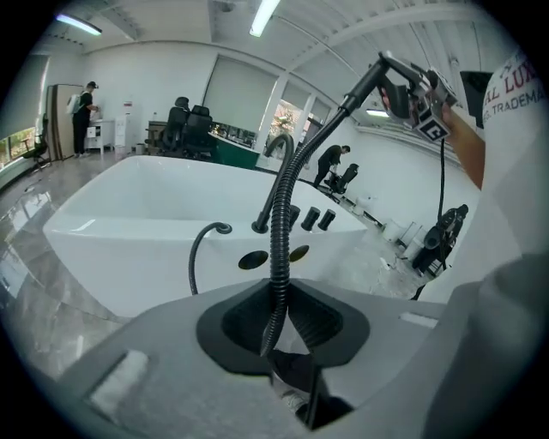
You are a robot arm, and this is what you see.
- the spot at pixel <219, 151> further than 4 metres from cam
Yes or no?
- no
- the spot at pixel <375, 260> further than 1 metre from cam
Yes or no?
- yes
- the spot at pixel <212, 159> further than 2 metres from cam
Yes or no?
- yes
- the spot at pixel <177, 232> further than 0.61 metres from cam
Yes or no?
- no
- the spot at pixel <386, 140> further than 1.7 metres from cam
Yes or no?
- yes
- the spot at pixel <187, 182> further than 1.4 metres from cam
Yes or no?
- no
